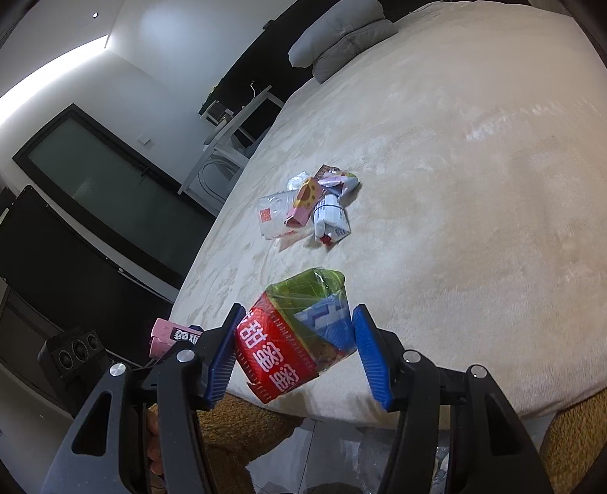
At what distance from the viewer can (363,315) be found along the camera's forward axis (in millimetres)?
103

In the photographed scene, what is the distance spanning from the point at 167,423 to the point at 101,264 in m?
1.372

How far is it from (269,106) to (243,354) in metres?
2.141

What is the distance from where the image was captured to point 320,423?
0.627 metres

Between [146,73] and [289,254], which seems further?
[146,73]

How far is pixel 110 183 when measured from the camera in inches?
47.98

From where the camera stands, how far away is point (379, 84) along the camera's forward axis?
47.1 centimetres

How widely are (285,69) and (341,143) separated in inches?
65.17

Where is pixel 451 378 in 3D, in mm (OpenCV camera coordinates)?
(52, 45, 62)

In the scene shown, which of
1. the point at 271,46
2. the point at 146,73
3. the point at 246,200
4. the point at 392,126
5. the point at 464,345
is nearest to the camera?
the point at 464,345

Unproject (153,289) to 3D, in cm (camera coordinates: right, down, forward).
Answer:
(-83.1, 23.1, 113.2)

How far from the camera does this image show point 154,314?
1114 millimetres

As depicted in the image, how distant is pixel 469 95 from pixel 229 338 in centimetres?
38.2

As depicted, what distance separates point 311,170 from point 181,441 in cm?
46.9

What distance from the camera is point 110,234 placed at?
115.8 cm

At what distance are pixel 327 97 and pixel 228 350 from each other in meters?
0.940

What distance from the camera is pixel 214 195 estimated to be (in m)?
1.644

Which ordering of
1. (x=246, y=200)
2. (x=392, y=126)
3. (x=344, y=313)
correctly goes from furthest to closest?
(x=246, y=200)
(x=392, y=126)
(x=344, y=313)

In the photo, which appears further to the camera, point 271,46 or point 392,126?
point 271,46

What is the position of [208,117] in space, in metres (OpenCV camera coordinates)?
(-0.726, -1.010, 1.568)

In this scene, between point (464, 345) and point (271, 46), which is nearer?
point (464, 345)

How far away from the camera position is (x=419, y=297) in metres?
0.170

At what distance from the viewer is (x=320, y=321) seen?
99 mm
